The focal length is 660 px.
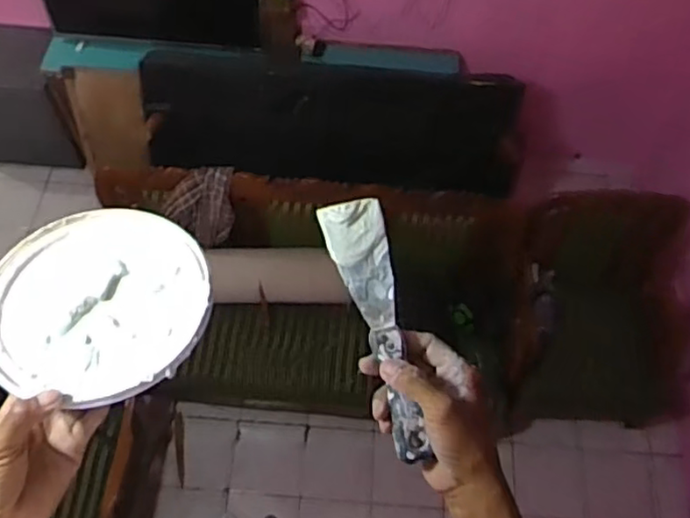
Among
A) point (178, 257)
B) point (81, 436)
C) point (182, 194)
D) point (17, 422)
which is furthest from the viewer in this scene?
point (182, 194)

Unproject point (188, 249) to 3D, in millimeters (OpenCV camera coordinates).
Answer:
(-134, -8, 565)

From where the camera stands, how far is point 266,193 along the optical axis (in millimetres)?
2720

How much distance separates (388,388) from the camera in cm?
49.7

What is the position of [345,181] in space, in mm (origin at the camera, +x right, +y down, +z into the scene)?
(0, -319, 2713)

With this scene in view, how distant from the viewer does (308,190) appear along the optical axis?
2.683 metres

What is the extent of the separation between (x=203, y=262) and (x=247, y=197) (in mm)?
2211

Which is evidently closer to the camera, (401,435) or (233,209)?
(401,435)

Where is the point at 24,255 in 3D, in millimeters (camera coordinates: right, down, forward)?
(-274, -3, 559)

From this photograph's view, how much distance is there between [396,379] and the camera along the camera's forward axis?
48.3cm

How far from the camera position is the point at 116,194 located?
2.788 m

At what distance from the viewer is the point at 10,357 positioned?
509 mm

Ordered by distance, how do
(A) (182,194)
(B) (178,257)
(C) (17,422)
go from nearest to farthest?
(C) (17,422)
(B) (178,257)
(A) (182,194)

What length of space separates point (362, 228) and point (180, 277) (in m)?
0.160

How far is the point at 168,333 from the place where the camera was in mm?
523

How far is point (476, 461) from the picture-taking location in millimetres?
463

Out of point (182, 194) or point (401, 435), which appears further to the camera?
point (182, 194)

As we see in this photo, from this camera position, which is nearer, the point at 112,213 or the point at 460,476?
the point at 460,476

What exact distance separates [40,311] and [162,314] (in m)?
0.100

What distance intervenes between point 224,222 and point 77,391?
2.328 meters

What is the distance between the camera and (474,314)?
2.715m

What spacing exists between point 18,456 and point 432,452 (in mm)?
298

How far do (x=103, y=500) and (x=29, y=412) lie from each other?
2180 mm
